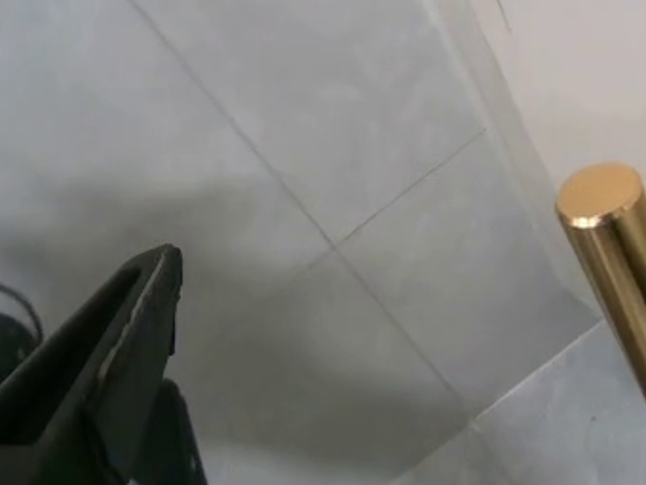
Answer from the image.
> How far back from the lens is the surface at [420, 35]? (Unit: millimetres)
roughly 519 millimetres
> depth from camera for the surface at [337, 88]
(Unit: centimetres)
roughly 53.4 centimetres
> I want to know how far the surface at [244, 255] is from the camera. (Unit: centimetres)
roughly 61.9 centimetres
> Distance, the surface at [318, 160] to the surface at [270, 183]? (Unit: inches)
roughly 1.9 inches
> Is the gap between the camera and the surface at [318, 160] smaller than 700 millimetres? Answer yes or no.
yes
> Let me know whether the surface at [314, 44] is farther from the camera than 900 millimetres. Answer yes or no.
no
